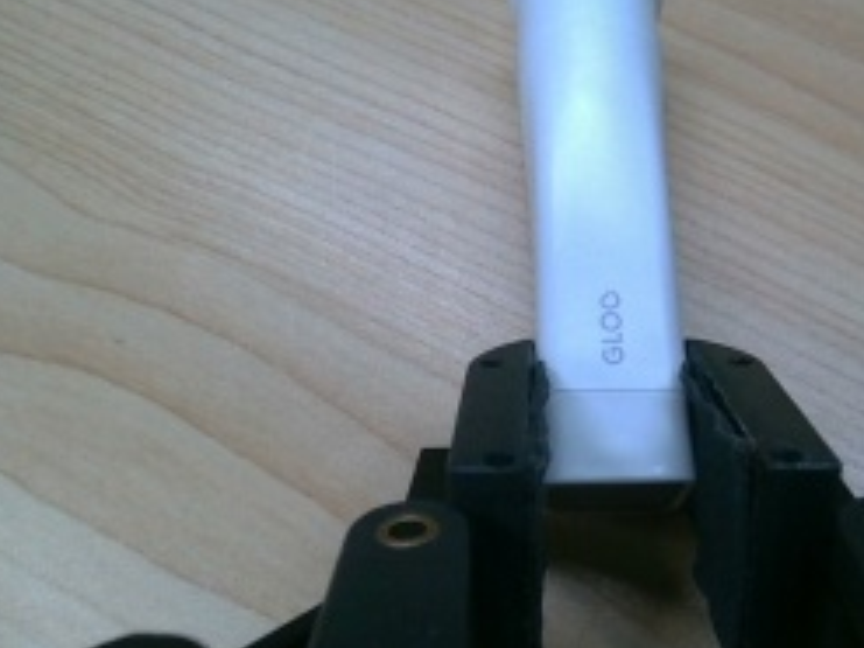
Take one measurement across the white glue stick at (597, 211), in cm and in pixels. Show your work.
Physical span ≈ 1.6 cm
Edges: (534, 216), (670, 207)
Span in the image = √((670 - 534)² + (216 - 207)²) = 136 px
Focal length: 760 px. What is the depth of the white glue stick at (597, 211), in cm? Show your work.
Distance from the camera = focal length × physical span / span in the image = 760 × 1.6 / 136 = 8.9 cm
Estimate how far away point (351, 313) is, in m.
0.12
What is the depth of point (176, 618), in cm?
10.3
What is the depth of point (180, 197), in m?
0.13
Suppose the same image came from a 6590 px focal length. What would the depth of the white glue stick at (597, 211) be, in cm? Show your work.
Distance from the camera = focal length × physical span / span in the image = 6590 × 1.6 / 136 = 77.5 cm
